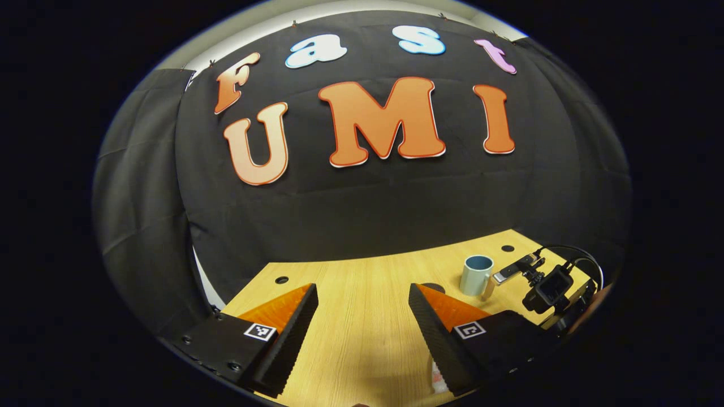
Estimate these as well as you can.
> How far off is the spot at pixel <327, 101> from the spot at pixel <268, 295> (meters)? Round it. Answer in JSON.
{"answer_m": 0.74}
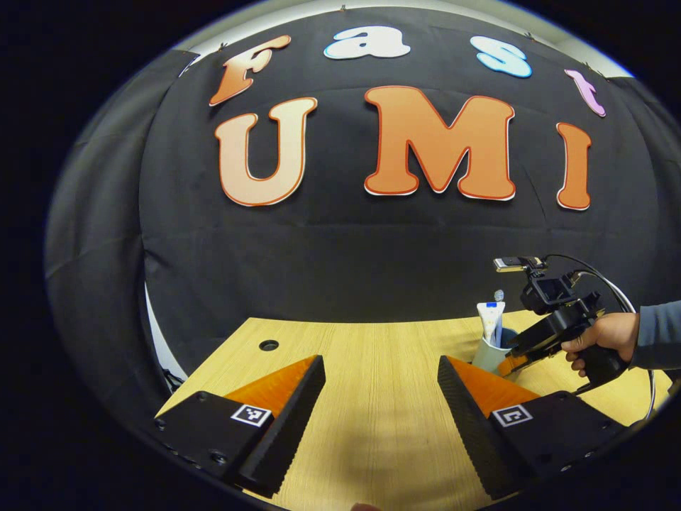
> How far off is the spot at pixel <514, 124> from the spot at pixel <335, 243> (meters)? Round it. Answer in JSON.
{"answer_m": 0.61}
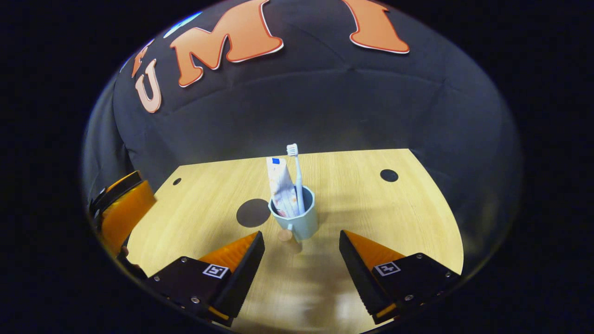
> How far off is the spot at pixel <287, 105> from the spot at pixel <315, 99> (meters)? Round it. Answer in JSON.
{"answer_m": 0.08}
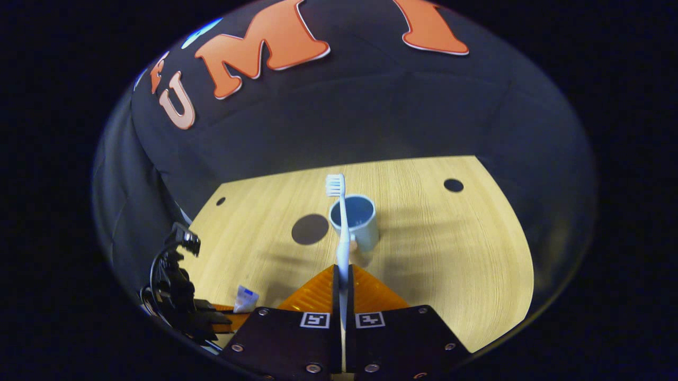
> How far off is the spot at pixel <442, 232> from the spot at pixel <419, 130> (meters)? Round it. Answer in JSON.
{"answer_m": 0.29}
